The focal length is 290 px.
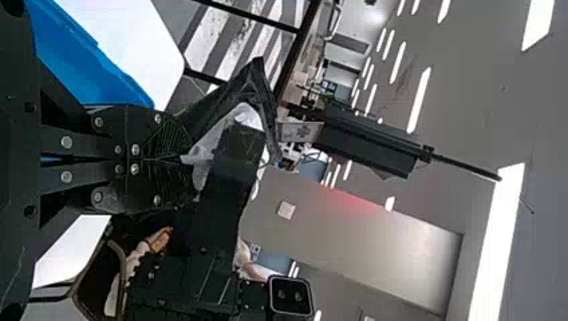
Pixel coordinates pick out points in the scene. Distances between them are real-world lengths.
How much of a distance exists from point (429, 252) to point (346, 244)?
694 mm

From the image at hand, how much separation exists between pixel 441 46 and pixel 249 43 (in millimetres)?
3227

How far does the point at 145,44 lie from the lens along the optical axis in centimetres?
60.8

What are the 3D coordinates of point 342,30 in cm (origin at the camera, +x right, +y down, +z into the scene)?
(185.1, -414.9, 923.3)

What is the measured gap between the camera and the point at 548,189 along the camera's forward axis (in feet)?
6.11

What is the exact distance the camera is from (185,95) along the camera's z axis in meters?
2.64

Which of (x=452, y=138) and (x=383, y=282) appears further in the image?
(x=452, y=138)

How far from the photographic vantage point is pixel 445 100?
382.1 cm

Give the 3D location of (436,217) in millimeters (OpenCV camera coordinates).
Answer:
(1574, 603, 2992)

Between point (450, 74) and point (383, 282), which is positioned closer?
point (383, 282)

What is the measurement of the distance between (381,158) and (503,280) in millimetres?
1124

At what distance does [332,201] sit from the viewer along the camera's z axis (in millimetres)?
2463

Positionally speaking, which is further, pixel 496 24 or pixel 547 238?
pixel 496 24

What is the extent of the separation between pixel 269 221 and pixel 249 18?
1.56m

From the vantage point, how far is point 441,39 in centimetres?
485.9

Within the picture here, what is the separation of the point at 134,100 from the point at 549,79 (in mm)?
2900

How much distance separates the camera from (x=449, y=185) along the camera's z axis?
9.816ft

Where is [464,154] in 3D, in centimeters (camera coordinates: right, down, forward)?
(184.1, -5.1, 294.9)

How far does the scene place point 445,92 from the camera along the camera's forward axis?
12.850ft

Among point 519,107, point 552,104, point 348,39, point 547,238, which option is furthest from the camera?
point 348,39

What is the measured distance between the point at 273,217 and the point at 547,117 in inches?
86.25

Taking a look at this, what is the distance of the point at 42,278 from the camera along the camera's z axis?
0.55 metres

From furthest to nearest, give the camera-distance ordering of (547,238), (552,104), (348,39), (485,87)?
(348,39) > (485,87) > (552,104) > (547,238)
